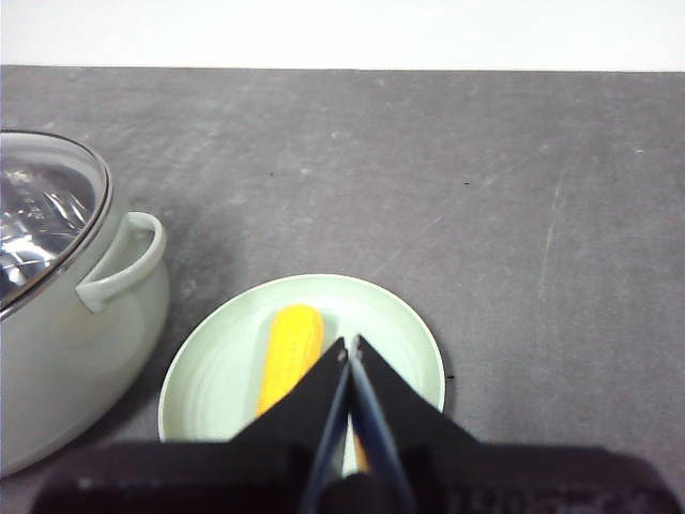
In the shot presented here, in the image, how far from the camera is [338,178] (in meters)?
0.57

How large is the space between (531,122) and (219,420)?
0.51 m

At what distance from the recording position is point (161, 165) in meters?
0.61

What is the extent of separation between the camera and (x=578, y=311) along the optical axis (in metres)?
0.40

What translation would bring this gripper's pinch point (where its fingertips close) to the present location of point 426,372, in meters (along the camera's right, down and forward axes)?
(0.056, 0.060, 0.221)

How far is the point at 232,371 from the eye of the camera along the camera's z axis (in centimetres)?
38.0

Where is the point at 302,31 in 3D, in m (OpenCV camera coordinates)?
(-0.076, -0.350, 0.756)

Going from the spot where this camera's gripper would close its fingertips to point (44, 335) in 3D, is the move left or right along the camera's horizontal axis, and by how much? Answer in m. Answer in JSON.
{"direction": "left", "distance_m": 0.178}

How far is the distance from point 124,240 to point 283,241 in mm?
185

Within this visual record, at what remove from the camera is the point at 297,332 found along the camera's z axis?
35.9 centimetres

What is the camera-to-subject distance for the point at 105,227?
1.042 ft

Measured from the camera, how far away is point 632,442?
0.32 meters

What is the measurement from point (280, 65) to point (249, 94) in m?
0.10

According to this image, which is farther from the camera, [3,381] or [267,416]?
[3,381]

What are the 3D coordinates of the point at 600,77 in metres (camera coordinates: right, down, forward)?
(0.355, -0.253, 0.689)

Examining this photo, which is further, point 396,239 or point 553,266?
point 396,239

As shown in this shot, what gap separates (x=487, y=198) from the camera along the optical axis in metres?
0.52

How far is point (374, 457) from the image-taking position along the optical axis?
0.09m

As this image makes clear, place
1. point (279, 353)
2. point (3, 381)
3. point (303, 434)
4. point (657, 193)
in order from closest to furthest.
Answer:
point (303, 434) < point (3, 381) < point (279, 353) < point (657, 193)

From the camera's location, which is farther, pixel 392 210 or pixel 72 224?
pixel 392 210

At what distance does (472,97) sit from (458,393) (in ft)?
1.51

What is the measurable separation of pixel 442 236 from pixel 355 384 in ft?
1.27

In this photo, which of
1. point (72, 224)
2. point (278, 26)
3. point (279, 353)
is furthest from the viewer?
point (278, 26)

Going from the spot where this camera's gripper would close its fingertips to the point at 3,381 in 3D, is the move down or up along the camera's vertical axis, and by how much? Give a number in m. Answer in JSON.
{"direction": "down", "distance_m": 0.045}

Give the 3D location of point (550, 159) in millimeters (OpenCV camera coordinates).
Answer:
(230, -111, 558)

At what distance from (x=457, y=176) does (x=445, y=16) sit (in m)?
0.30

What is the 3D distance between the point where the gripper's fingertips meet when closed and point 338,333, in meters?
0.27
